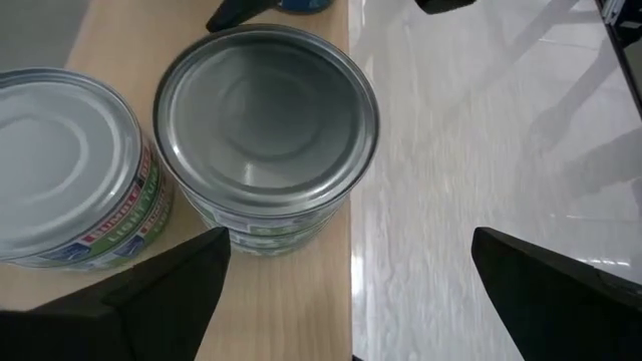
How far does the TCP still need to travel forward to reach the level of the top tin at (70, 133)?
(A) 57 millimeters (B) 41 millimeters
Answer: B
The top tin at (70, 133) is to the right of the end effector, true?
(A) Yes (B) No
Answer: B
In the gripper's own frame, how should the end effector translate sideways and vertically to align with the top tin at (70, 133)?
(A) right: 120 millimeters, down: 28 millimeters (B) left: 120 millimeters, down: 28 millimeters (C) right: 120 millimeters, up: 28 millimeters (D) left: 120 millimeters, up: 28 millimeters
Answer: D
